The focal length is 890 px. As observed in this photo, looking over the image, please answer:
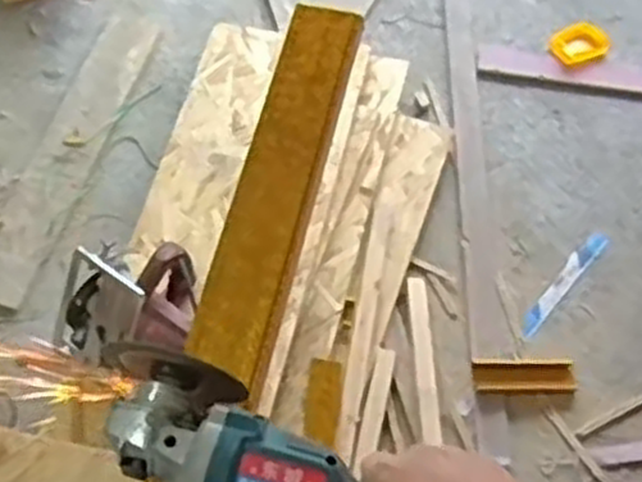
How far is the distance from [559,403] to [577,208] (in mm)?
356

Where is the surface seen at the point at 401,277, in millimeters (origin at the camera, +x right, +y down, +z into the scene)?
(135, 61, 1487)

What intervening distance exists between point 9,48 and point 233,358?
135.3 centimetres

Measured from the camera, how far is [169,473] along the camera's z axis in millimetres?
477

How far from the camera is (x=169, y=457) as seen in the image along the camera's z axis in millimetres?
470

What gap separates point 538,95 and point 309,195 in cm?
115.3

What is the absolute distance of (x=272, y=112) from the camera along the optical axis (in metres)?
0.66

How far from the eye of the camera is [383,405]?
1391 millimetres

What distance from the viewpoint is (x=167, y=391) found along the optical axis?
0.50 m

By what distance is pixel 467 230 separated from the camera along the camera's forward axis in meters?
1.55

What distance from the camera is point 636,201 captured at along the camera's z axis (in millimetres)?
1594

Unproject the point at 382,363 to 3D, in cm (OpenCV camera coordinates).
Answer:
(9.8, 19.5, 141.8)

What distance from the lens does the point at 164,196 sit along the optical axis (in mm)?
1540

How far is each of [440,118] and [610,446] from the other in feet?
2.14

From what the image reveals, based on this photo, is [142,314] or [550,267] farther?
[550,267]

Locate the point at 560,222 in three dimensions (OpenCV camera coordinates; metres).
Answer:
(0.419, -0.032, 1.563)

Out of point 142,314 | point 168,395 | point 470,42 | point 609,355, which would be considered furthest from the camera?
point 470,42

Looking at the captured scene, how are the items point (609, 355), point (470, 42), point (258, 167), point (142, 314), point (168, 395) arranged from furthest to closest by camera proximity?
point (470, 42) → point (609, 355) → point (142, 314) → point (258, 167) → point (168, 395)

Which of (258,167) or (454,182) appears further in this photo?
(454,182)

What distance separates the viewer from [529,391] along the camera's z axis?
142.1cm

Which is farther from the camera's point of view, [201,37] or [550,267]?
[201,37]

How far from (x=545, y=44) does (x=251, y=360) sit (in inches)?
52.36

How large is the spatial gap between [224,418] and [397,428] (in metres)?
0.94
